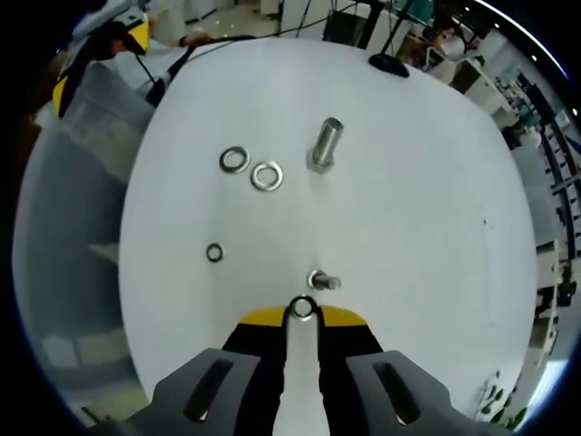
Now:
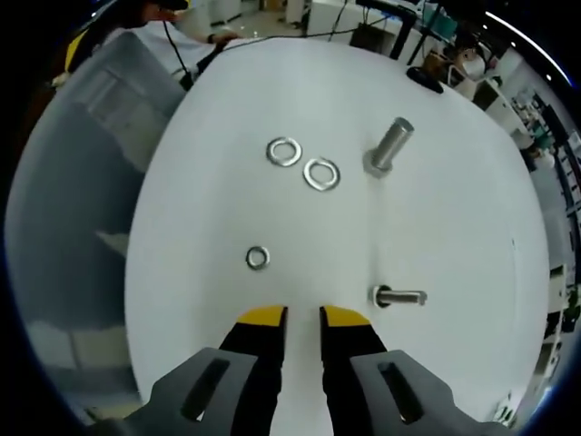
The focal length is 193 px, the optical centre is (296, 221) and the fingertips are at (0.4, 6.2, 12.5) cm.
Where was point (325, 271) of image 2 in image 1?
[269, 262]
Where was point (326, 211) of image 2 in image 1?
[272, 209]
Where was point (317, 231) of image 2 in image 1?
[262, 227]
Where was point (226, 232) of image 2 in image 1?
[190, 234]
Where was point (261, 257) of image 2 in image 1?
[218, 252]
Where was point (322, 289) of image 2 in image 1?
[268, 278]
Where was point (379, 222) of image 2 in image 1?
[319, 216]
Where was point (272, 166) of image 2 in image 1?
[225, 174]
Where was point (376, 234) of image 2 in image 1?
[316, 227]
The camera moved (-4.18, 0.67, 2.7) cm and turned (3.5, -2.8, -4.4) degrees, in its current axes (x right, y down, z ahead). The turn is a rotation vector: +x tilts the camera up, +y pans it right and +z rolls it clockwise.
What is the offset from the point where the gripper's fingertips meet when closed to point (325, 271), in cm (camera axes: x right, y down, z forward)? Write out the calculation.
In image 1: (269, 262)
Lens distortion: small
Corrected for the turn = (269, 262) rotated by (-3.5, 2.8, 4.4) degrees = (275, 272)
Shift in x = 275 - 325 = -50 px
Pixels from centre = 275 - 296 = -21 px
Depth = (focal length · move right - pixels from centre · move ahead) / shift = (193 · (-4.18) - (-21) · 2.7) / (-50) = (-806.74 - (-56.7)) / (-50) = -750.04 / (-50) = 15.0 cm
Right of the camera = (x - centre x) · depth / focal length = (325 - 296) · 15.0 / 193 = 2.3 cm
Down from the camera = (y - centre y) · depth / focal length = (271 - 221) · 15.0 / 193 = 3.9 cm
From the fingertips = (right, down, depth) - fingertips = (2.3, 3.9, 15.0) - (0.4, 6.2, 12.5) = (1.9, -2.3, 2.5) cm
Is that point where the fingertips would close? no
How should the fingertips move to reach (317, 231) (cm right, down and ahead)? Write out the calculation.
In image 1: (262, 227)
Lens distortion: small
Corrected for the turn = (262, 227) rotated by (-3.5, 2.8, 4.4) degrees = (271, 236)
Shift in x = 271 - 317 = -46 px
Pixels from centre = 271 - 296 = -25 px
Depth = (focal length · move right - pixels from centre · move ahead) / shift = (193 · (-4.18) - (-25) · 2.7) / (-46) = (-806.74 - (-67.5)) / (-46) = -739.24 / (-46) = 16.1 cm
Right of the camera = (x - centre x) · depth / focal length = (317 - 296) · 16.1 / 193 = 1.8 cm
Down from the camera = (y - centre y) · depth / focal length = (231 - 221) · 16.1 / 193 = 0.8 cm
From the fingertips = (right, down, depth) - fingertips = (1.8, 0.8, 16.1) - (0.4, 6.2, 12.5) = (1.4, -5.4, 3.6) cm
Is that point where the fingertips would close? no
